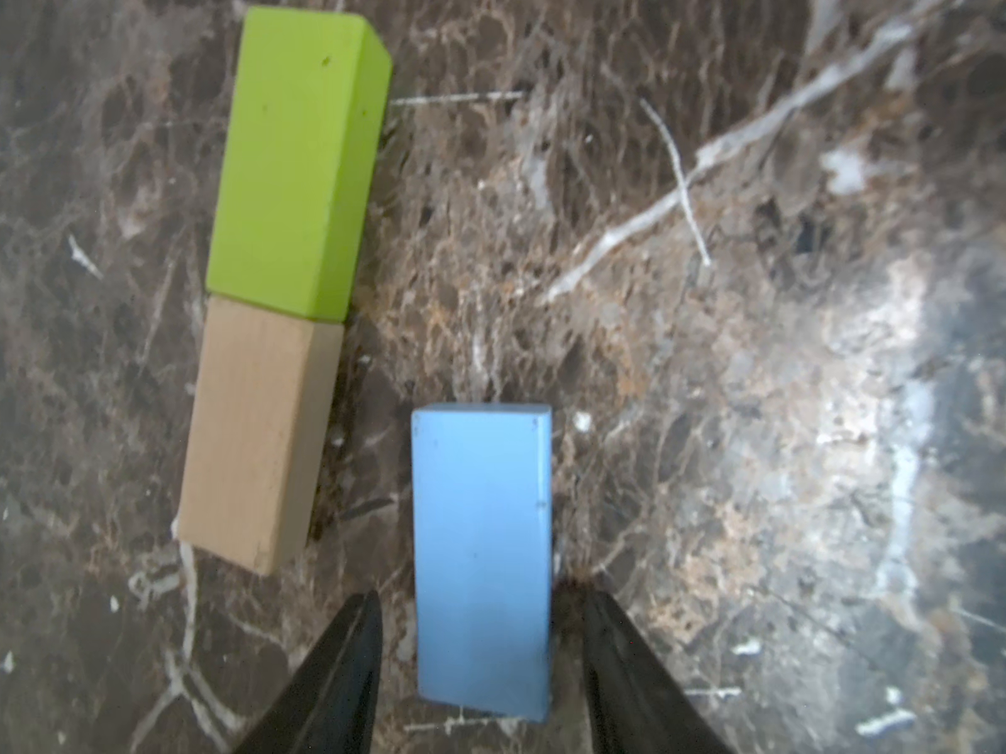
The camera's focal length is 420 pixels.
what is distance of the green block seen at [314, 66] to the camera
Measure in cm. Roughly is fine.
9cm

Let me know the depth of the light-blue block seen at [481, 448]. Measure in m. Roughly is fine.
0.09m

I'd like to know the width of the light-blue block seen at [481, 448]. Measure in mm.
29mm

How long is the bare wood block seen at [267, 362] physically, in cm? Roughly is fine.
6cm

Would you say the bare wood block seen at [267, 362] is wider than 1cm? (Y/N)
Y

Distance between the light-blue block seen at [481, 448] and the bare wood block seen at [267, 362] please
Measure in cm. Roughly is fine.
5cm

